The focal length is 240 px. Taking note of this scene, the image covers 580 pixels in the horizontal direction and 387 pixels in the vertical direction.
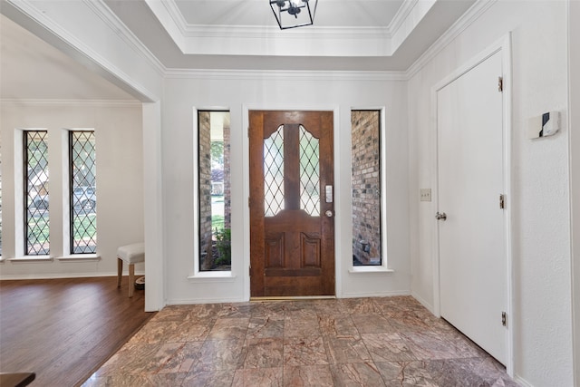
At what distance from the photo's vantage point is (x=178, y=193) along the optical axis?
8.36 ft

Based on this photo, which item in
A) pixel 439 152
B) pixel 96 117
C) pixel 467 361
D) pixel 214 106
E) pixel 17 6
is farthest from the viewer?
pixel 96 117

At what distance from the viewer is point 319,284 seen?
2625 millimetres

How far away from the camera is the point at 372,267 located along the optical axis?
8.81 ft

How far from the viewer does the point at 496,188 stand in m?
1.58

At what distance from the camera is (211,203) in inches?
128

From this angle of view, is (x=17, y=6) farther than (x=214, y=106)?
No

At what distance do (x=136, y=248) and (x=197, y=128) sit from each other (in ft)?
5.43

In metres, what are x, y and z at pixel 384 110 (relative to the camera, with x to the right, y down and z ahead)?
(1.04, -0.91, 2.65)

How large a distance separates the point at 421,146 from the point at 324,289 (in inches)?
70.6

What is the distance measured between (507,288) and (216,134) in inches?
139

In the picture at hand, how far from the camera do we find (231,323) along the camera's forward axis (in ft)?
7.09

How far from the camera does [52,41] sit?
4.60 ft

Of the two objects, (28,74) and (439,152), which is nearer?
(439,152)

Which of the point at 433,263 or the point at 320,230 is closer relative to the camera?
the point at 433,263

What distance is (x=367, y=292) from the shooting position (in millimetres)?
2619

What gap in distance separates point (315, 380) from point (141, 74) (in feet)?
8.97

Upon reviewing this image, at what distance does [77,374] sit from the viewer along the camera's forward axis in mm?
1598

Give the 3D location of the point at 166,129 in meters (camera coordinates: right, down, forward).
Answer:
(-1.29, -0.67, 2.53)

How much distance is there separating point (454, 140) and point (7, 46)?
4.00 metres

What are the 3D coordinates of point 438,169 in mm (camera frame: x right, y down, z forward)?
(1332, -220, 2176)

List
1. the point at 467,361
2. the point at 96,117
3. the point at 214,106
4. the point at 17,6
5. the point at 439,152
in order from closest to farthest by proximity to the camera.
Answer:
the point at 17,6 < the point at 467,361 < the point at 439,152 < the point at 214,106 < the point at 96,117

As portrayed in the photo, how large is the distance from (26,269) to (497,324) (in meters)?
5.35
